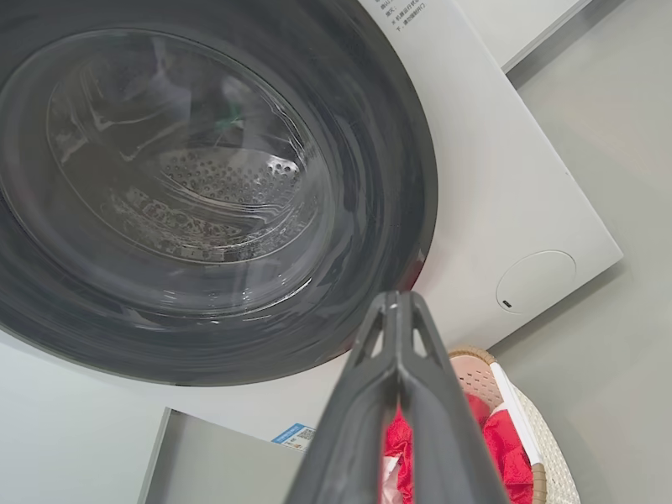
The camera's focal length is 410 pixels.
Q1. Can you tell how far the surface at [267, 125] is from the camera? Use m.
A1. 0.454 m.

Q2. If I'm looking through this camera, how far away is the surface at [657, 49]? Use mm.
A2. 765 mm.

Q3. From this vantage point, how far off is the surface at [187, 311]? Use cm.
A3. 54.3 cm.

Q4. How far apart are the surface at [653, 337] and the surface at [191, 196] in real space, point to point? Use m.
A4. 0.583 m.

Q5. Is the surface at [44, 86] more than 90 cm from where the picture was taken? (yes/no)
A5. No.

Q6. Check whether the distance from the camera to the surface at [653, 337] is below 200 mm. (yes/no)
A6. No.

